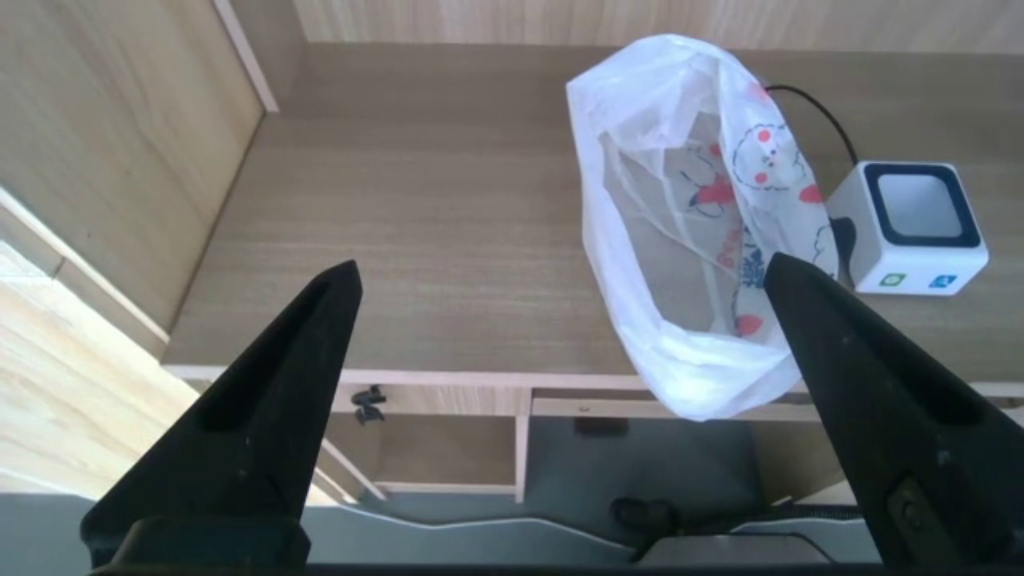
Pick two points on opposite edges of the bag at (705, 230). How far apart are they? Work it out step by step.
Real size ≈ 34.1 cm
Opposite edges: (635, 42), (770, 402)
Size in pixels = √((770 - 635)² + (402 - 42)²) = 384 px
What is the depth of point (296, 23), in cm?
67.2
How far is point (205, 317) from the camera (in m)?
0.479
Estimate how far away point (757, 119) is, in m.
0.516
